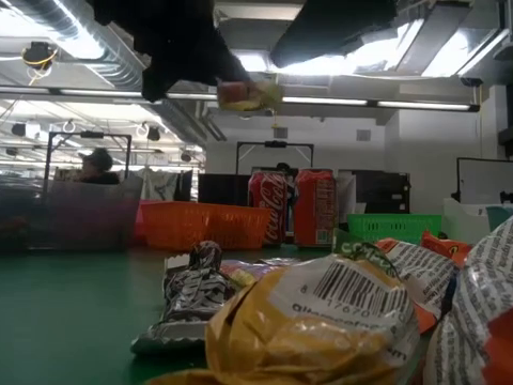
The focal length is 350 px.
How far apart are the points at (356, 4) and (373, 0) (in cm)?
1.1
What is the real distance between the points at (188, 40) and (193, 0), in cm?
3.5
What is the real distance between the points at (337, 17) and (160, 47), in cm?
18.3
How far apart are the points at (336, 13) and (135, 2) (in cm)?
18.2
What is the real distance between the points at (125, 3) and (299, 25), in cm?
16.7
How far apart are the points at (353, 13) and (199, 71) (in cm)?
16.6
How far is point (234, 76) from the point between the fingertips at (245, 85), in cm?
1.6
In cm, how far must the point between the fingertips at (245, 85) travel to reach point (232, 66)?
2.1
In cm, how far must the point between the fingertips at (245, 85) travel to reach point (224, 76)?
2.3
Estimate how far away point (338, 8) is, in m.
0.246
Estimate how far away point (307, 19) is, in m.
0.247
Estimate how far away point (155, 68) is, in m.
0.374
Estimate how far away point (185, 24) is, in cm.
29.8
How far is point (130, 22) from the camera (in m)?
0.311
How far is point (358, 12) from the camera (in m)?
0.236
